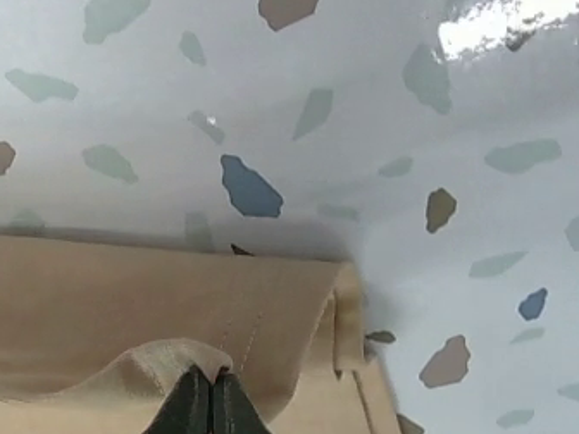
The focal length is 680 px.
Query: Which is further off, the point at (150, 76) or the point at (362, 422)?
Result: the point at (362, 422)
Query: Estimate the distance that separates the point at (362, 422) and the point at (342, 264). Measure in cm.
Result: 6.5 cm
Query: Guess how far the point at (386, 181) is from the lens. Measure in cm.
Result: 17.9 cm
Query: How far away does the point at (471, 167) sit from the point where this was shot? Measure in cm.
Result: 17.5 cm
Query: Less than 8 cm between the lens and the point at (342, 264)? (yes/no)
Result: no
